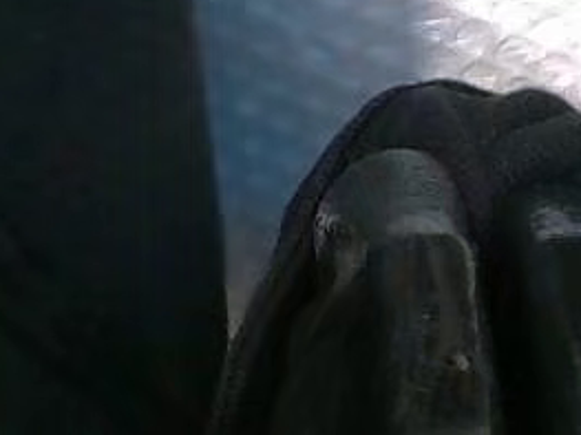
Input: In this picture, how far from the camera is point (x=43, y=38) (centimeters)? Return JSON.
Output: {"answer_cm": 8.1}
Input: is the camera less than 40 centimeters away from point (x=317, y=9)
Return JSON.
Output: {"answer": true}
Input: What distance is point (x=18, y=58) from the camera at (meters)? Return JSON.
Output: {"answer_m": 0.081}
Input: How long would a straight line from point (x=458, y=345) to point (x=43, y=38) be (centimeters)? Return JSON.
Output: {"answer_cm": 4.6}
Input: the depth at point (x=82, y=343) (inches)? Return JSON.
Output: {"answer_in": 3.8}
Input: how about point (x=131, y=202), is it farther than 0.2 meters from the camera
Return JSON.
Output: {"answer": false}
